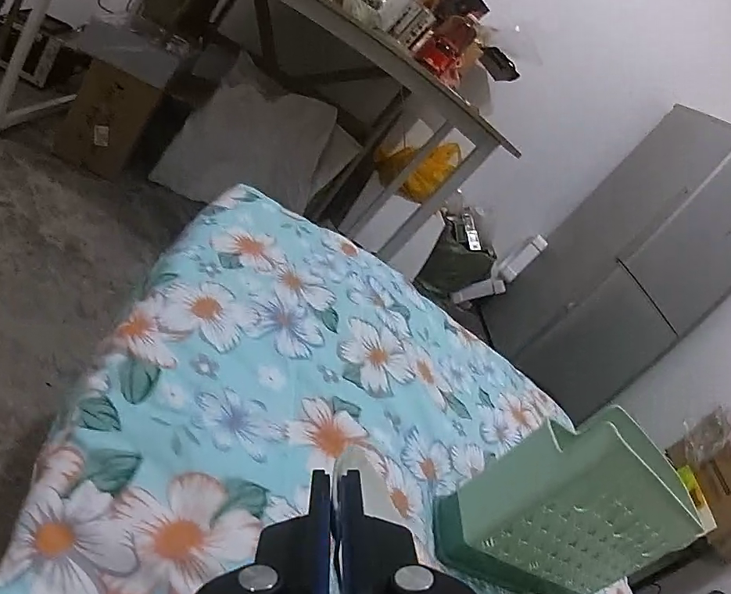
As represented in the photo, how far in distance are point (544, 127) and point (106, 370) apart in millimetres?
2359

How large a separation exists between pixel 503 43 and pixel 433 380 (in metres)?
1.905

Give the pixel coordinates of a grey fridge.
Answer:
(647, 262)

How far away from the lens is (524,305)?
2234 millimetres

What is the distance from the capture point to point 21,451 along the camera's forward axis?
556 mm

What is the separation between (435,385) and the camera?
0.412m

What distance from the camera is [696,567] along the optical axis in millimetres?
1305

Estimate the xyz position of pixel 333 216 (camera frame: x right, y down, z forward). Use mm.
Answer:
(-121, -312, 1845)

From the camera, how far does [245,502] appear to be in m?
0.192

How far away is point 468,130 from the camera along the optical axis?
3.212ft

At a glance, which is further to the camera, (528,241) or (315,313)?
(528,241)

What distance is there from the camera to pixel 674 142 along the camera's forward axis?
1883 millimetres

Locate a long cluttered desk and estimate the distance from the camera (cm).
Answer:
[303, 4], 85.0 cm

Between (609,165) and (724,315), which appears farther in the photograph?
(609,165)

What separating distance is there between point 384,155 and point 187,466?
6.166 ft

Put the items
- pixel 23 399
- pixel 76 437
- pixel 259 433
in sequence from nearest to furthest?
pixel 76 437
pixel 259 433
pixel 23 399

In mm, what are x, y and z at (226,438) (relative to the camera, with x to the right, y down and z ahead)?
(-70, 70, 227)

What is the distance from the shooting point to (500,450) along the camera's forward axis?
0.414 m

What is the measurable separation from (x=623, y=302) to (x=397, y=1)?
1515 millimetres
